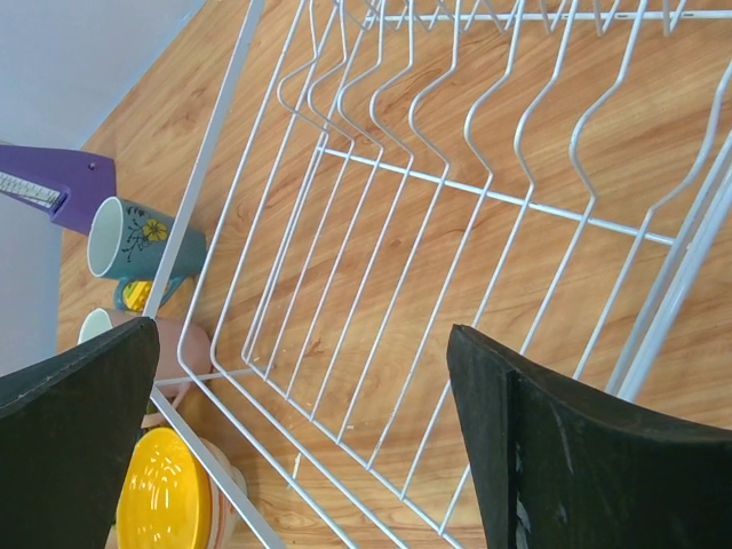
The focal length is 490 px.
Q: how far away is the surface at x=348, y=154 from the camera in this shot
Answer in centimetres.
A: The surface at x=348, y=154 has a depth from the camera of 41 centimetres.
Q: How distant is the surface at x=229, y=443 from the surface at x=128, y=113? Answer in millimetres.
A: A string stretched from the surface at x=128, y=113 to the surface at x=229, y=443 would measure 557 millimetres.
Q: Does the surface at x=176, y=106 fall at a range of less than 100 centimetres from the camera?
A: yes
